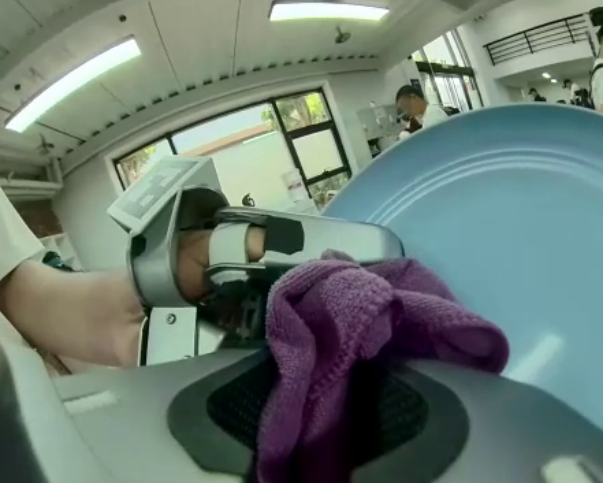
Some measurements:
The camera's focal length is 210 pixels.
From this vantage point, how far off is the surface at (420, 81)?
Somewhere near 3.55 m.
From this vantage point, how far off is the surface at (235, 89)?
Somewhere near 2.64 m.
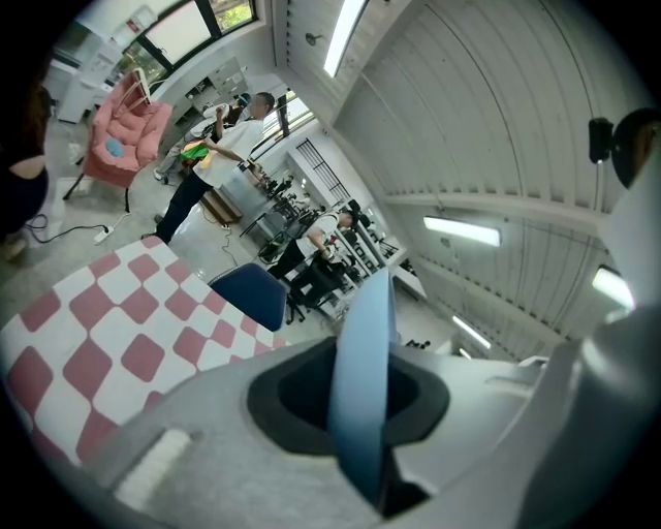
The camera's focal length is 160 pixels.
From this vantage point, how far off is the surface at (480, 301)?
Somewhere near 2.63 m.
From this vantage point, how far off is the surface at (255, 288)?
Somewhere near 0.73 m.
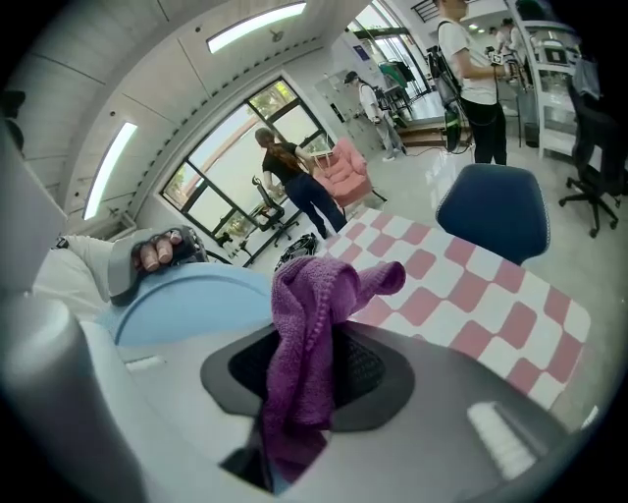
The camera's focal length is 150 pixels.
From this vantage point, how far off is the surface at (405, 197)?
Somewhere near 1.60 m.
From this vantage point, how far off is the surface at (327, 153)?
Somewhere near 1.86 m.
